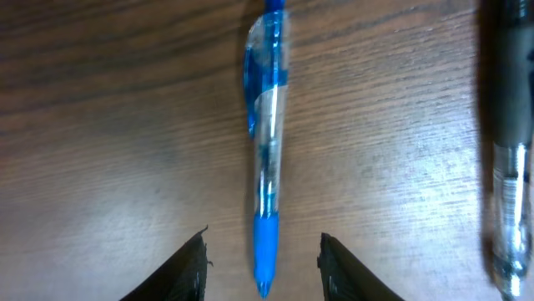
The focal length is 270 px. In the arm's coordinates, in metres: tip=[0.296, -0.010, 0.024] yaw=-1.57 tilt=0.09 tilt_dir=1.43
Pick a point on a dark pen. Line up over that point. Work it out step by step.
Dark pen: pixel (507, 167)
Where the gripper would land: (269, 205)
Gap right in the picture ≈ 0.090 m
Gap up in the picture ≈ 0.023 m
Picture right, in the arm's axes = (cos(yaw), sin(yaw)) = (cos(-1.57), sin(-1.57)) = (0.001, -1.000)
Picture up, in the arm's axes = (-sin(yaw), cos(yaw)) = (1.000, 0.001)
Move = gap right * picture right + gap up * picture up = 0.090 * (0.001, -1.000) + 0.023 * (1.000, 0.001) = (0.023, -0.090) m
Goal = tip + move = (0.296, -0.010) + (0.023, -0.090) = (0.319, -0.100) m
Distance to move = sqrt(0.023^2 + (-0.090)^2) = 0.093 m
Lined up already (within 0.02 m)? 0.093 >= 0.02, so no
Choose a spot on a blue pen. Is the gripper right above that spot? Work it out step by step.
Blue pen: pixel (266, 159)
Where the gripper would land: (269, 205)
Gap right in the picture ≈ -0.002 m
Gap up in the picture ≈ 0.021 m
Picture right, in the arm's axes = (cos(yaw), sin(yaw)) = (cos(-1.57), sin(-1.57)) = (0.001, -1.000)
Picture up, in the arm's axes = (-sin(yaw), cos(yaw)) = (1.000, 0.001)
Move = gap right * picture right + gap up * picture up = -0.002 * (0.001, -1.000) + 0.021 * (1.000, 0.001) = (0.021, 0.002) m
Goal = tip + move = (0.296, -0.010) + (0.021, 0.002) = (0.317, -0.008) m
Distance to move = sqrt(0.021^2 + 0.002^2) = 0.021 m
Lined up (within 0.02 m)? 0.021 >= 0.02, so no
